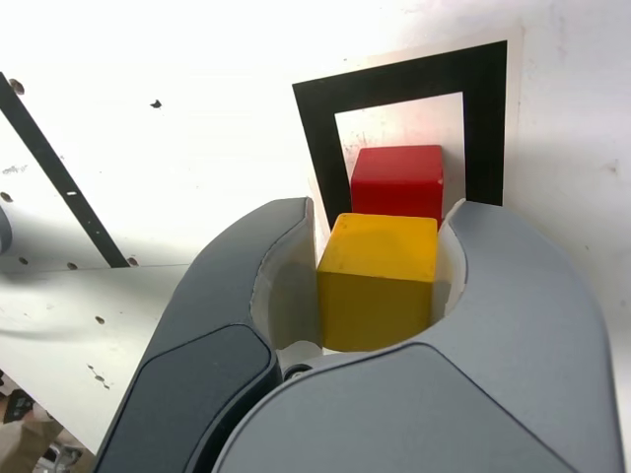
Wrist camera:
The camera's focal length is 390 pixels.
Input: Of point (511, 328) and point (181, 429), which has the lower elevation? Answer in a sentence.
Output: It's point (511, 328).
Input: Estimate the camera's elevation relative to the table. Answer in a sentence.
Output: It's 192 millimetres up.
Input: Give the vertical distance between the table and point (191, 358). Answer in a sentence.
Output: Its height is 154 millimetres.
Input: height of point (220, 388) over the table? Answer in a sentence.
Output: Its height is 159 millimetres.
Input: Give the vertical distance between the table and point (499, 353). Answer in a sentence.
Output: Its height is 148 millimetres.
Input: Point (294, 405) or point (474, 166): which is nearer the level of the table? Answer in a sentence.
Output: It's point (474, 166).
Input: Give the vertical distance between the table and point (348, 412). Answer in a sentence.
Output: Its height is 162 millimetres.
